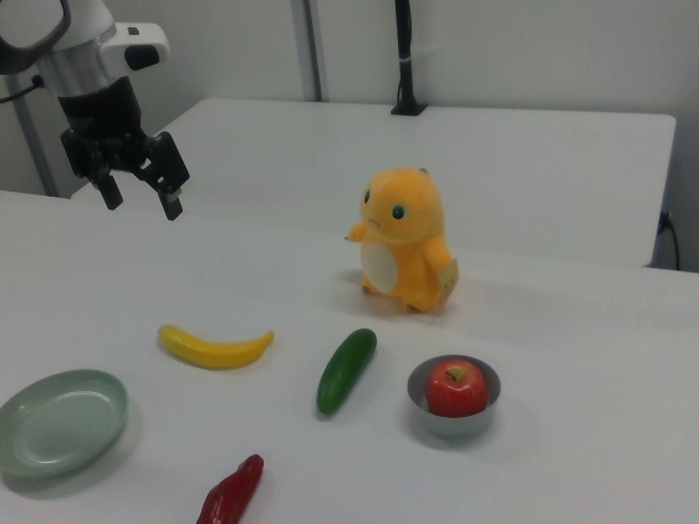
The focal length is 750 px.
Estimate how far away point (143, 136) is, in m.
0.81
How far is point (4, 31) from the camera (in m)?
0.63
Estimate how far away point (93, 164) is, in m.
0.84
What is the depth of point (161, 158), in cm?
78.9
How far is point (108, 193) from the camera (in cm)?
88.8
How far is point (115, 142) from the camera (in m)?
0.81
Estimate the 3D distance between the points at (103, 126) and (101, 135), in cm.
1.0
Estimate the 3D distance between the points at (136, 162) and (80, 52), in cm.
13.6
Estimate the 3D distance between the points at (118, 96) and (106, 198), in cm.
15.6
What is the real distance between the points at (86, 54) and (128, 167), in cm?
13.5
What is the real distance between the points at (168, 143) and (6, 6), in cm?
21.9
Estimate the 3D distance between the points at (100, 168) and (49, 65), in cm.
14.4
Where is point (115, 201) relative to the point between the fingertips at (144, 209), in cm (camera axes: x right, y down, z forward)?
-3.9, -1.2, 1.6
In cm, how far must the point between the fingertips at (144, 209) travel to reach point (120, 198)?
4.4
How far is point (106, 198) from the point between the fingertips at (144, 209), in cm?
4.8
